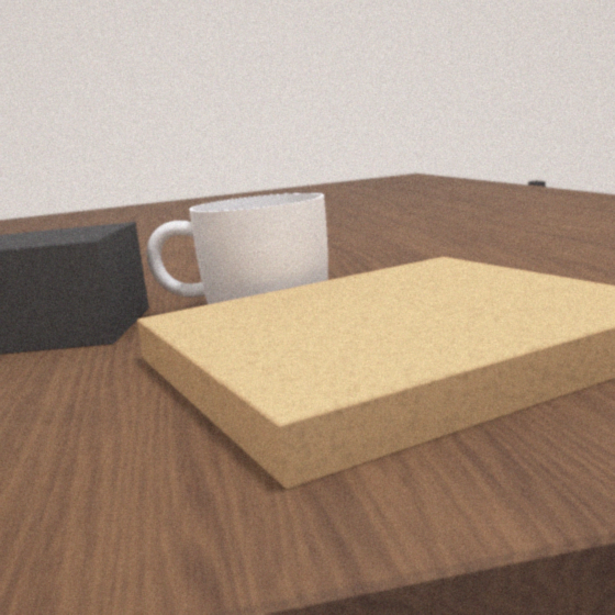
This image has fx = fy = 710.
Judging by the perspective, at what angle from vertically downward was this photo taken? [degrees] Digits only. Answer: 76
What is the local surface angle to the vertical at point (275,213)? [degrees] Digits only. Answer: 0
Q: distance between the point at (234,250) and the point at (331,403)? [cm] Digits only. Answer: 22
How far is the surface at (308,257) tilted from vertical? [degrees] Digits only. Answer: 3
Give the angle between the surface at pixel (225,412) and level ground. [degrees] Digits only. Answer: 90
